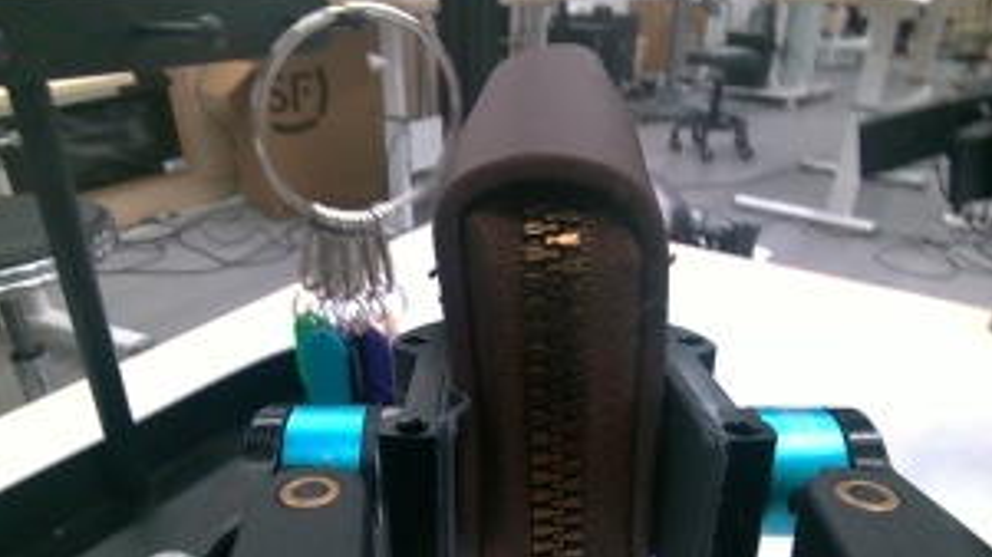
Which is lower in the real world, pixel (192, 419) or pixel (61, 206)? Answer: Pixel (192, 419).
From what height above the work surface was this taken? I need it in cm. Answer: About 20.1 cm.
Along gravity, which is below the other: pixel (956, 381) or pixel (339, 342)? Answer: Pixel (956, 381).
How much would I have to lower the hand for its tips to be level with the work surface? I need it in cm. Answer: About 13.8 cm.
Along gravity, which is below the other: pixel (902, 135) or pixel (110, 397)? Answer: Pixel (110, 397).
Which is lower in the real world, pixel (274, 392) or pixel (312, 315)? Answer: Pixel (274, 392).
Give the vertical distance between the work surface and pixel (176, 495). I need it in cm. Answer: About 0.0 cm.
